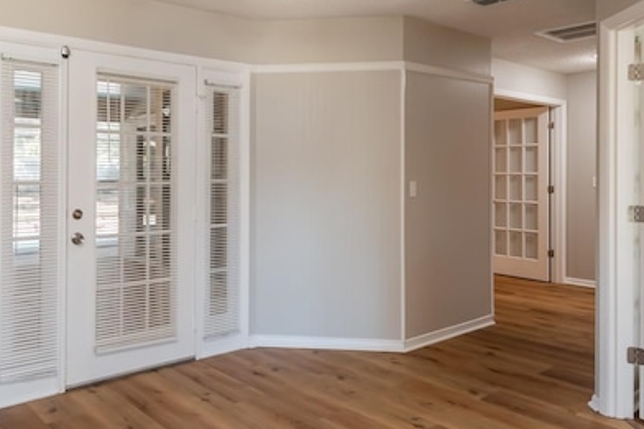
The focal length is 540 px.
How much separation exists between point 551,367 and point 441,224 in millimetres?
1248

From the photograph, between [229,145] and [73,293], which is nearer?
[73,293]

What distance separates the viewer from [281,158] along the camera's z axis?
4.11 meters

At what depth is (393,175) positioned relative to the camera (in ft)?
13.5

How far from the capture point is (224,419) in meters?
2.98

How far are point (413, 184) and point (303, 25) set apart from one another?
149 centimetres

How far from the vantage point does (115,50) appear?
3290 mm

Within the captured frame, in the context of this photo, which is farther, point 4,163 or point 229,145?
point 229,145

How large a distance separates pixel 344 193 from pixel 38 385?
7.97 feet

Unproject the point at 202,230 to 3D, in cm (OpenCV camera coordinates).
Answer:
(-87, 12, 384)

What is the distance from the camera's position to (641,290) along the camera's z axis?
3145 mm

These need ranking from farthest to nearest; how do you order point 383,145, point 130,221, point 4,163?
point 383,145, point 130,221, point 4,163

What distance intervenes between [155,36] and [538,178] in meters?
5.26

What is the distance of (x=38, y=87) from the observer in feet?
9.82

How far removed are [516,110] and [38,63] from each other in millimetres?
5957

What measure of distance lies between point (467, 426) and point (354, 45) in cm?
266

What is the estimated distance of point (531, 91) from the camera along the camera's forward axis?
623cm

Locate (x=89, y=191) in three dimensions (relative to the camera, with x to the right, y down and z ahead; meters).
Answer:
(-1.47, -0.15, 3.25)

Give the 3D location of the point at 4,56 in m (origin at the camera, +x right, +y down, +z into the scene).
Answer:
(-1.81, -0.90, 2.83)

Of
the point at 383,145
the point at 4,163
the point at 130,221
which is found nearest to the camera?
the point at 4,163

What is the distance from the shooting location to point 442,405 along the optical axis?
3290 mm

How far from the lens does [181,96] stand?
11.9ft

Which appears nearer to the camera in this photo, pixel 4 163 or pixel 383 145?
pixel 4 163
